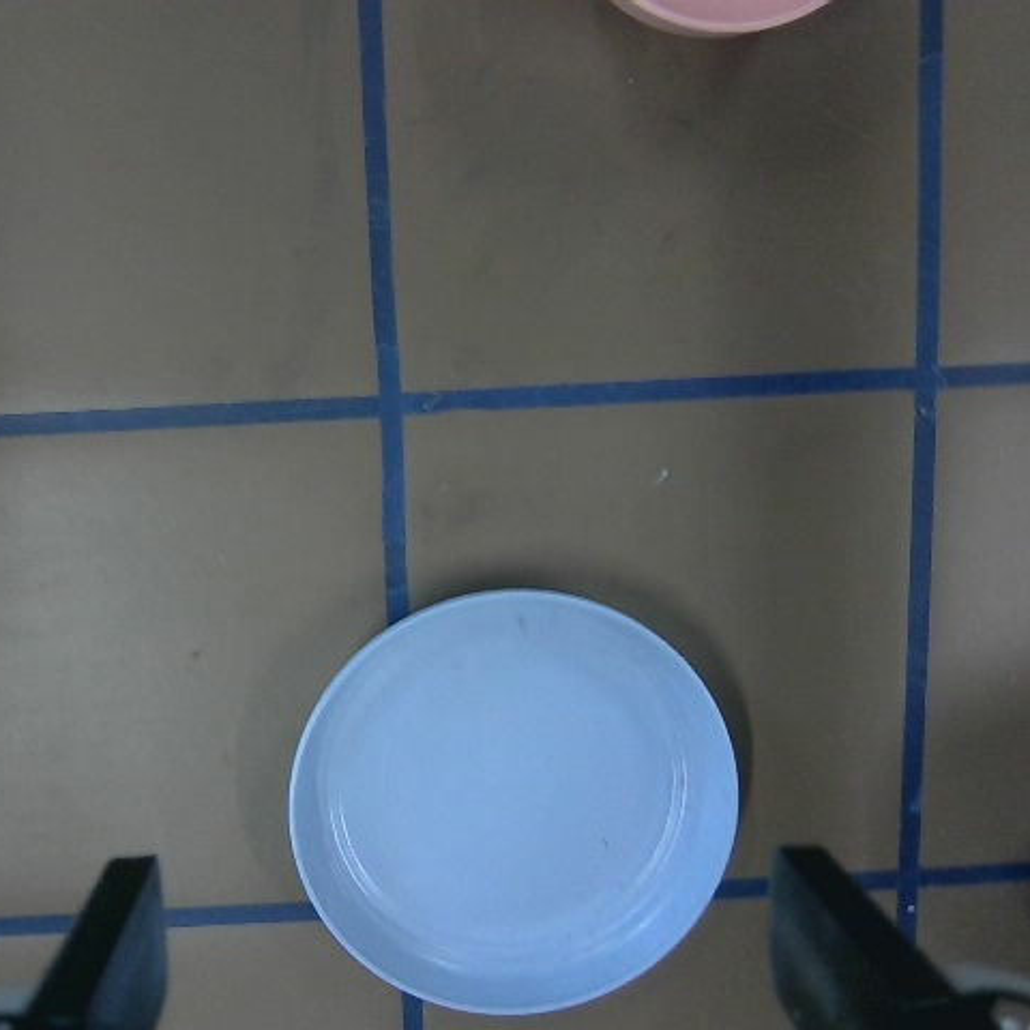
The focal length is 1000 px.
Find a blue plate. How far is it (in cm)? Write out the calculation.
Position in the image: (518, 788)
Endpoints: (290, 802), (737, 802)
Span in pixels = 737 − 290 = 447 px
Actual span ≈ 20.0 cm
Distance from the camera = focal length × actual span ÷ span in pixels = 1000 × 20.0 ÷ 447 = 44.7 cm
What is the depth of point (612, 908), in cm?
47.2
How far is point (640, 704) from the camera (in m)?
0.459
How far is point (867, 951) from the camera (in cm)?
11.7
